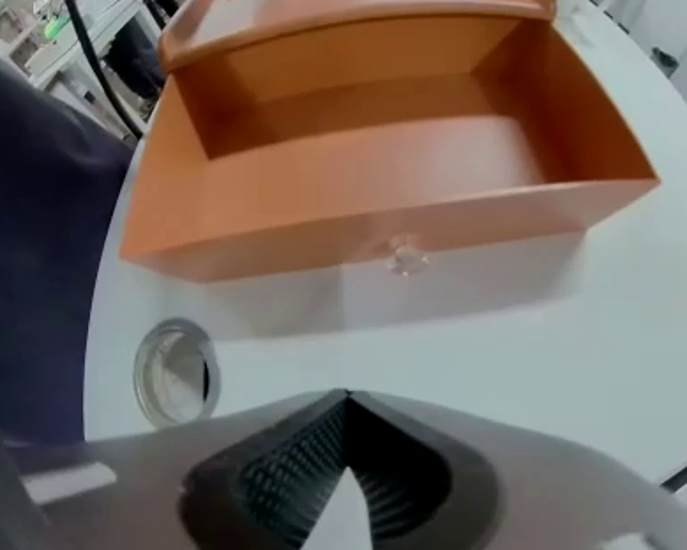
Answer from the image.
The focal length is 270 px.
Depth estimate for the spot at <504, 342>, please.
0.122m
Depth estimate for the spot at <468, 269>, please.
0.134m
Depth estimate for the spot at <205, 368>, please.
0.146m
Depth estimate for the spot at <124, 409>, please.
0.149m
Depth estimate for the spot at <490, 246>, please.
0.135m
